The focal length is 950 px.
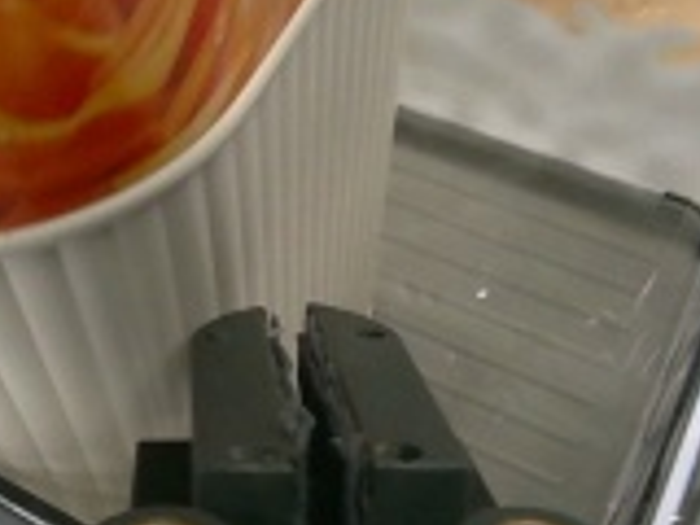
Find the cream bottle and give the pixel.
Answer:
(155, 312)

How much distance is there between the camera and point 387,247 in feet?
0.726

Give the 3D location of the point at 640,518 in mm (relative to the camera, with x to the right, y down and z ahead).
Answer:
(53, 47, 182)

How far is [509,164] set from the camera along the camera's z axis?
0.237 metres

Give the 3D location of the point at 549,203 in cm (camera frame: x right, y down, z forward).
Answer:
(4.5, -1.3, 23.0)

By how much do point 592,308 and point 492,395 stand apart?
0.104ft

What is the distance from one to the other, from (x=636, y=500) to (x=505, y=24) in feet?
0.340

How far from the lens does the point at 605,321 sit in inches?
8.36

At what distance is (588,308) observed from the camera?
214 mm

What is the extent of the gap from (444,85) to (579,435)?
0.090 meters

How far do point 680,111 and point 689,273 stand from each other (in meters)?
0.035

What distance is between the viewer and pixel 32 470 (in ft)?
0.300

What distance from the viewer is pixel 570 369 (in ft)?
0.674

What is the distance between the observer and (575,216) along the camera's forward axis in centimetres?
22.8

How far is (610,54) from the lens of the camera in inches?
8.37
